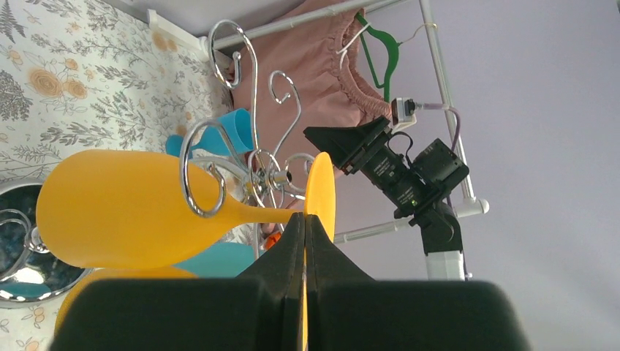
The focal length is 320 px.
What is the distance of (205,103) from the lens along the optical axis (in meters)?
0.779

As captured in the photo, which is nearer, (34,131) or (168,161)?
(168,161)

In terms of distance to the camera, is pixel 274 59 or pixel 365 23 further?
pixel 274 59

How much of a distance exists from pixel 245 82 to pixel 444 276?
681 millimetres

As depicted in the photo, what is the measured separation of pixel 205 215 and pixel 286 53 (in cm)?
71.3

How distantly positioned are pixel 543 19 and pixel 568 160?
0.338 meters

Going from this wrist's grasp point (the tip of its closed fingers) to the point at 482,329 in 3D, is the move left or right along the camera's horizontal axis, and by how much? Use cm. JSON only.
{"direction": "right", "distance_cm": 1.9}

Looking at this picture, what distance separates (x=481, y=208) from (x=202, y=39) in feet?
2.502

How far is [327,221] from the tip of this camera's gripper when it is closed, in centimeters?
3.5

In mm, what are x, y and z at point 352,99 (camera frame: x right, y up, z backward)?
(89, 172, -679)

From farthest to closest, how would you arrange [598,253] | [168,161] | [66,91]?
[598,253] → [66,91] → [168,161]

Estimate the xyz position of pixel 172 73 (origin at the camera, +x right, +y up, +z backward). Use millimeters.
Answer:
(-306, 232, -688)

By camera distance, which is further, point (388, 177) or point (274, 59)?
point (274, 59)

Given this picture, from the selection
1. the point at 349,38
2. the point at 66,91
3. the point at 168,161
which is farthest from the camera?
the point at 349,38

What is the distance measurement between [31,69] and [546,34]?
0.999 metres

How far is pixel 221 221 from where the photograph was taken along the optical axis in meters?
0.145

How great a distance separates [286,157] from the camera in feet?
2.502

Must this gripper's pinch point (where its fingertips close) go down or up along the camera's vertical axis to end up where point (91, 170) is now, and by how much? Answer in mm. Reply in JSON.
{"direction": "up", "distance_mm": 23}

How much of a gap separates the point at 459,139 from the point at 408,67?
0.260 metres

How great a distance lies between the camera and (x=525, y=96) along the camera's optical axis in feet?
2.473

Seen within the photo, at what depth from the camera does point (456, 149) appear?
644 millimetres

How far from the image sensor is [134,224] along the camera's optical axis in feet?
0.434

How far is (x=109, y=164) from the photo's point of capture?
0.144 metres

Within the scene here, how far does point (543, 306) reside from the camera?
0.796 m

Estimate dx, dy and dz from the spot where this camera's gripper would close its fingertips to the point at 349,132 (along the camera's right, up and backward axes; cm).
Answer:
(6.0, 8.9, -32.8)

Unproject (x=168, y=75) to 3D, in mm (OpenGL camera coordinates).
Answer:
(-308, 222, -673)

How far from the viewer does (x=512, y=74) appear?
75.8 centimetres
